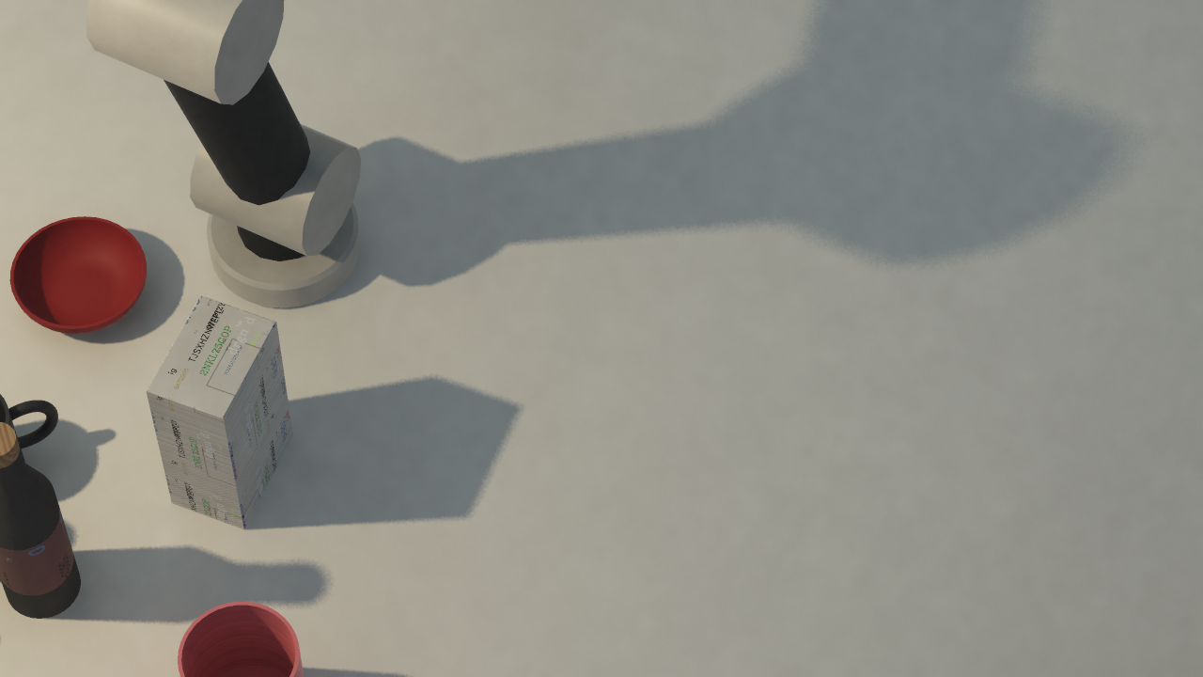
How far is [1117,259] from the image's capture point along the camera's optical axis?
93.34 inches

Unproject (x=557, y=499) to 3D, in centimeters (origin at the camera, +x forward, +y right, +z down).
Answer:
(222.9, -3.6, 13.3)

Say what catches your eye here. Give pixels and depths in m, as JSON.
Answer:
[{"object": "box", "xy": [221, 411], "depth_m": 2.062}]

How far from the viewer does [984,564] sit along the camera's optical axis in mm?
2205

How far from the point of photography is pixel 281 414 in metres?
2.201

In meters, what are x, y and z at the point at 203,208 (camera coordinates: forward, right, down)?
(2.270, -0.333, -0.109)

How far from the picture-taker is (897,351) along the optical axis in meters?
2.314

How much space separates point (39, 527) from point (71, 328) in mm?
265

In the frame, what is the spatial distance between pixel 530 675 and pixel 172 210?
0.548 meters

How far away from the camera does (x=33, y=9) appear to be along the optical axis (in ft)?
8.183

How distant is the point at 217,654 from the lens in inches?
82.82

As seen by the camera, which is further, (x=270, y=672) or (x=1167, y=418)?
(x=1167, y=418)

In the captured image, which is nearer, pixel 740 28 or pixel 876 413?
pixel 876 413

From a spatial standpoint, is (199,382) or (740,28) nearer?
(199,382)

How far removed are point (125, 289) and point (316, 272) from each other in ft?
0.549

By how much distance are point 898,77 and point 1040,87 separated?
13.0 centimetres

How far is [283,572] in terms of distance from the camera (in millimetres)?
2188

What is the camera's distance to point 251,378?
6.865ft
